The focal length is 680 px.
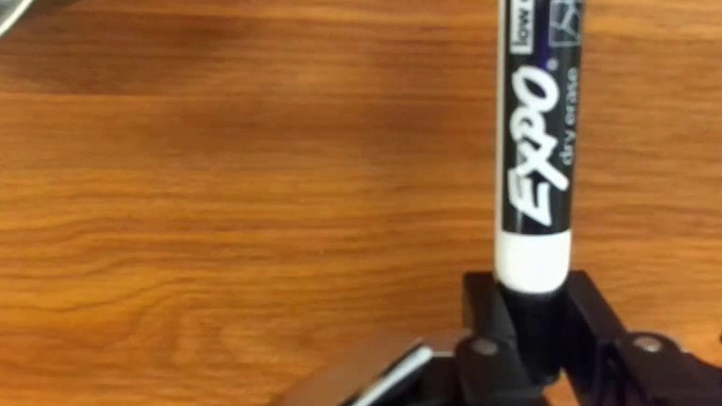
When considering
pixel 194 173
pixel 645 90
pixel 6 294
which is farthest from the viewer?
pixel 6 294

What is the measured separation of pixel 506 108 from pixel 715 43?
9.7 cm

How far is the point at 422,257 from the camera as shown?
0.23 m

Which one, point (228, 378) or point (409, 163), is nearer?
point (409, 163)

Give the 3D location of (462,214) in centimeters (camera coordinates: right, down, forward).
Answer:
(3.4, 0.4, 22.4)

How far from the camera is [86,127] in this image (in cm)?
22.0

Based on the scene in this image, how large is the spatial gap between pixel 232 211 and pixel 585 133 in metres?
0.12

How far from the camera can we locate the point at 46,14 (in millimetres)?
206

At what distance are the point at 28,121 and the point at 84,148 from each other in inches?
0.70

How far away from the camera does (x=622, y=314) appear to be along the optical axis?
23.6cm

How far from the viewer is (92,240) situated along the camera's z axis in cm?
23.8

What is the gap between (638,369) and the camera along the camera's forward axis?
11.2cm

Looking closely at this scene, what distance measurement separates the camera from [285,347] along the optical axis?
252 mm

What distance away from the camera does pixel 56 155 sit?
225mm

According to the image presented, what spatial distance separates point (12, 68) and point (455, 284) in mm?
154

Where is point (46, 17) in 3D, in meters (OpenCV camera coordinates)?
(-0.089, -0.053, 0.206)

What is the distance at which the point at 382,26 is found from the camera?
0.20 meters

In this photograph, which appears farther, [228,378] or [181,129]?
[228,378]

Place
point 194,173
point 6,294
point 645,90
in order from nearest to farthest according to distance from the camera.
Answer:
point 645,90
point 194,173
point 6,294

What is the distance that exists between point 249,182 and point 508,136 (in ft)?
0.35

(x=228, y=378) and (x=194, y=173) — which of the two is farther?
(x=228, y=378)

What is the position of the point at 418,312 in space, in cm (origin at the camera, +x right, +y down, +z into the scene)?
(2.1, 3.9, 24.1)

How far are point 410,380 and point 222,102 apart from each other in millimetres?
127
